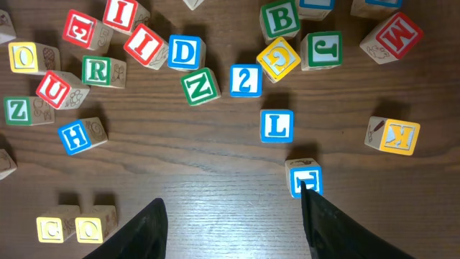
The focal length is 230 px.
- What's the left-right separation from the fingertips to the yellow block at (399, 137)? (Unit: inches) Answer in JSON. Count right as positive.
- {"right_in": 6.2}
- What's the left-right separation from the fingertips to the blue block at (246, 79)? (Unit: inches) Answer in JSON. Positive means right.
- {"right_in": 0.7}
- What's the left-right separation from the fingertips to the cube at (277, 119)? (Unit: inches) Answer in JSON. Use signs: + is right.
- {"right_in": 1.8}
